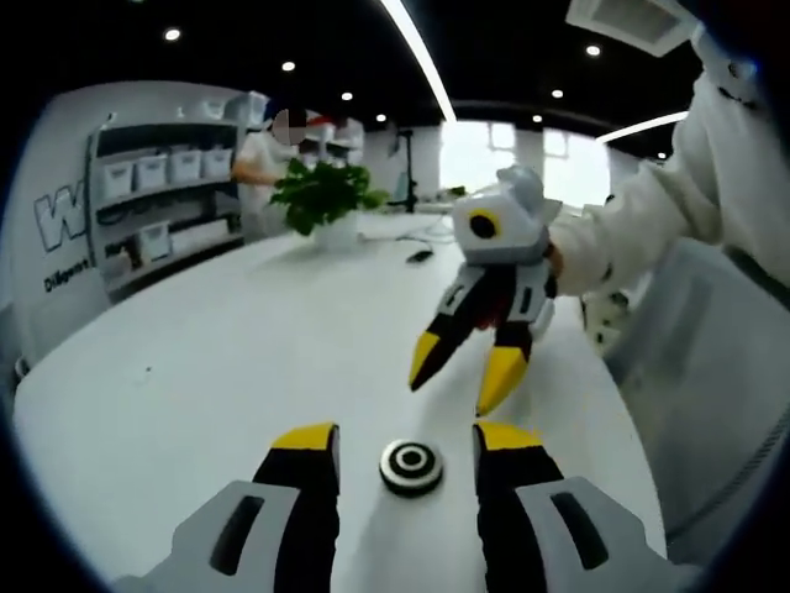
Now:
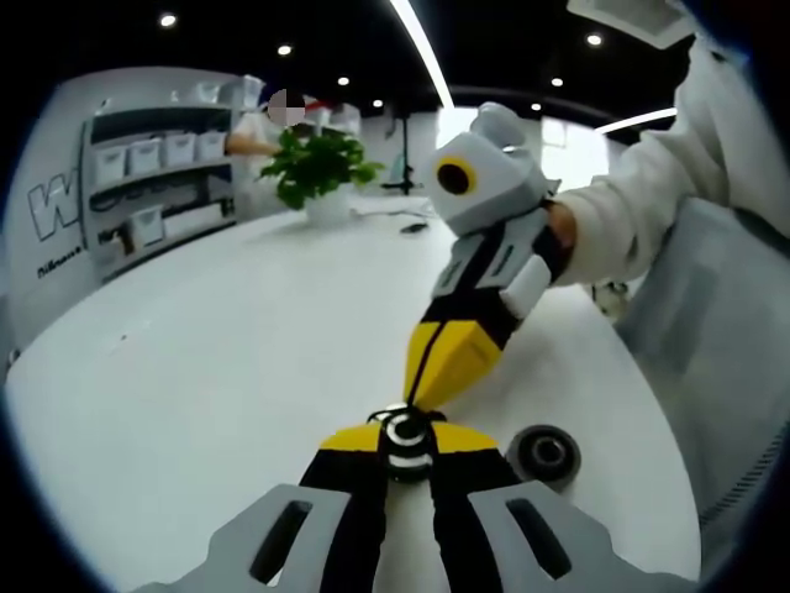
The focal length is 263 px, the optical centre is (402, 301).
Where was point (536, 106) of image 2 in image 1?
[537, 118]
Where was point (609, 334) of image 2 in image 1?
[596, 364]
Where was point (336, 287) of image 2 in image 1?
[350, 321]
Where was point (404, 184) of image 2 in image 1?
[408, 201]
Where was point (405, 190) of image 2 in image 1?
[409, 207]
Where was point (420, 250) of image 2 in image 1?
[426, 280]
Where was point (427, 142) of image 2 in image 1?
[431, 156]
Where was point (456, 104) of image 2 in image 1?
[458, 118]
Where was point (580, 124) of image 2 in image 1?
[581, 134]
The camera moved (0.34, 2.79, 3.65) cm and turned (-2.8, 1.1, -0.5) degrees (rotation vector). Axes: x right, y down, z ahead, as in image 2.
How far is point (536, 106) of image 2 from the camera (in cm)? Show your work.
Match in image 1: (537, 118)
Lens distortion: too large to triangulate
Estimated depth ≈ 347.8 cm
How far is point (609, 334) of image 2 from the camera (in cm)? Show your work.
Match in image 1: (596, 364)
Lens distortion: too large to triangulate
Estimated depth ≈ 22.1 cm
